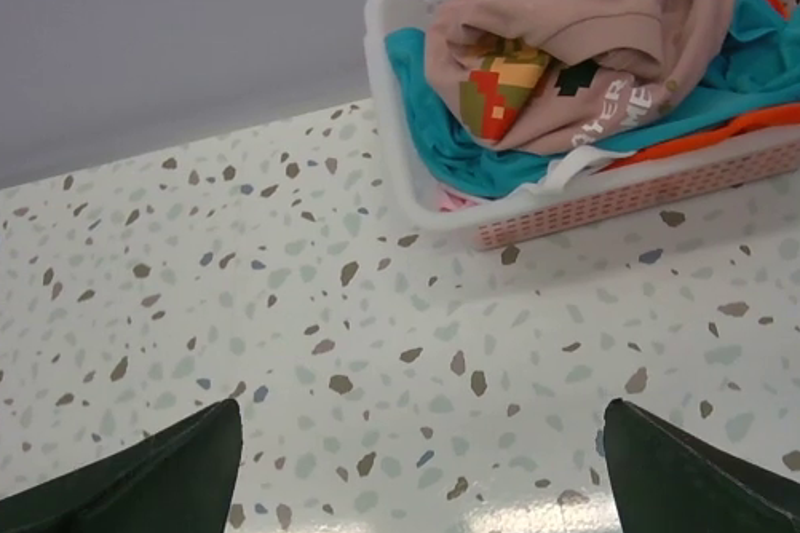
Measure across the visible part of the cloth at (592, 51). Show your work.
Physical span ≈ 19.3 cm
Edge pixels: (427, 51), (717, 51)
Span in pixels = 717 - 427 = 290 px
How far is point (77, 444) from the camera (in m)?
0.547
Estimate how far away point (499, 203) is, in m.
0.416
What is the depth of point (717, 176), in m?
0.454
